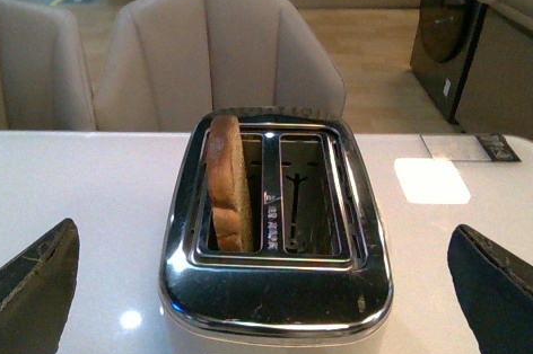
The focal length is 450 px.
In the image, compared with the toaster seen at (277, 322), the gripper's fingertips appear higher.
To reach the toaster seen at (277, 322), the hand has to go right.
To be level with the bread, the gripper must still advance 17 cm.
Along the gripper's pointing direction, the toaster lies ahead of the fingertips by 9 cm.
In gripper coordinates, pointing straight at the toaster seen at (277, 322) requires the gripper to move down.
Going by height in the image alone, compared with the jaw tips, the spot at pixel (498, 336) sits lower.
